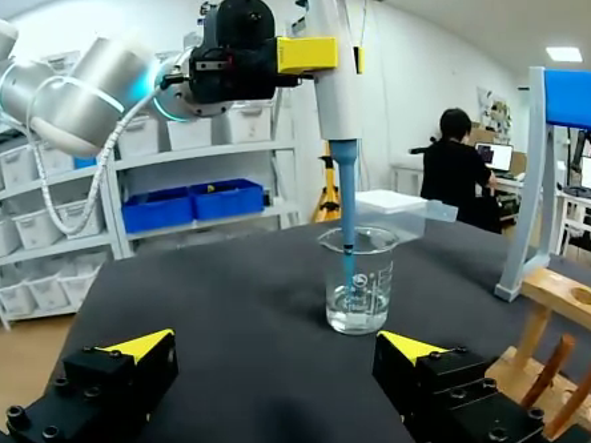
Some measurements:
Q1. Work out how far pixel [198, 233] is from the camera's viewpoint.
Options: 1.87m | 3.62m
A1. 1.87m

Q2. i need the depth for pixel [284, 350]
Options: 0.40m | 0.22m
A2. 0.22m

Q3. What's the depth of pixel [131, 226] in this frame?
Options: 2.66m | 5.04m | 1.40m
A3. 1.40m

Q4. Pick the nearer of pixel [248, 153] and pixel [415, 117].
Options: pixel [248, 153] | pixel [415, 117]
A4. pixel [248, 153]

Q5. How far away does pixel [104, 225] sit from the point where this was shot?
Options: 0.95m | 1.50m
A5. 1.50m

Q6. What's the distance between pixel [198, 233] and pixel [284, 350]?
Options: 1.78m | 0.61m | 0.35m | 1.04m
A6. 1.78m

Q7. Depth to pixel [85, 93], please.
Options: 0.24m | 0.45m
A7. 0.24m

